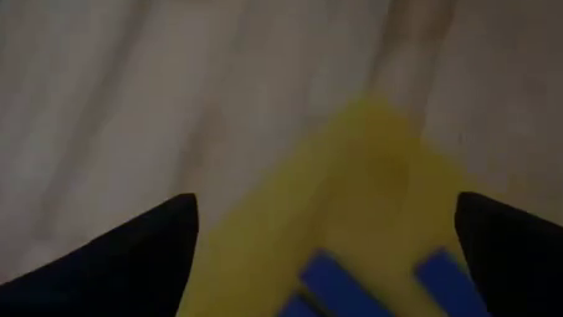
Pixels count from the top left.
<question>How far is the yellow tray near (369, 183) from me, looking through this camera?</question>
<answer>approx. 11.2 in</answer>
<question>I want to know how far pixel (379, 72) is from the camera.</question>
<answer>approx. 12.0 in</answer>
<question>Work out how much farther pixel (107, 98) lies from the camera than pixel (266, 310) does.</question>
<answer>approx. 4.2 in</answer>
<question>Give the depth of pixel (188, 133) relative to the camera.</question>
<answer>approx. 13.8 in</answer>
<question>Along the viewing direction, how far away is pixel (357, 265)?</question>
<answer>approx. 10.7 in</answer>
